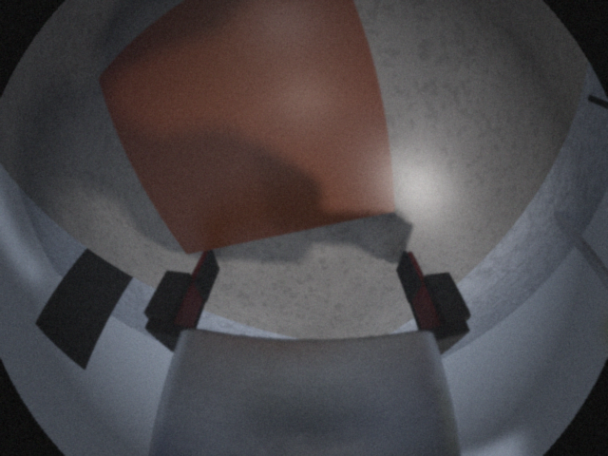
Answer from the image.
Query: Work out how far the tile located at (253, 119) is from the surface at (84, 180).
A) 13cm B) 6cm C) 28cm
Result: A
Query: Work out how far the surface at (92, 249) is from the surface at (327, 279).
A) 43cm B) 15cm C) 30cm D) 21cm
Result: D
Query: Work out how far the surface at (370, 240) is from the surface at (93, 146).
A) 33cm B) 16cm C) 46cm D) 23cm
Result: B
